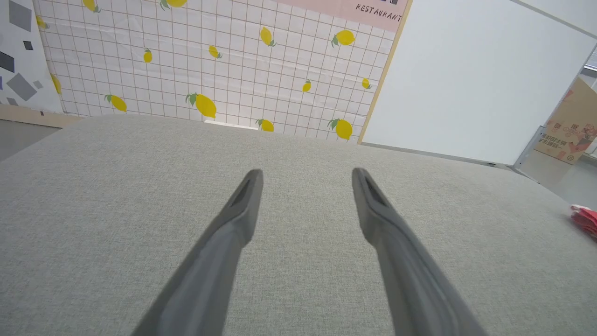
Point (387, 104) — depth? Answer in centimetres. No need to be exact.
about 111 centimetres

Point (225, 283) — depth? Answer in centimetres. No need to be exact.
about 7 centimetres

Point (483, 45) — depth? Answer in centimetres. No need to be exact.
about 100 centimetres

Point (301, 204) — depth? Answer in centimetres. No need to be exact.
about 28 centimetres

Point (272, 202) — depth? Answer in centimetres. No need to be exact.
about 27 centimetres

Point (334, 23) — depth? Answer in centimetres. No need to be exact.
about 79 centimetres

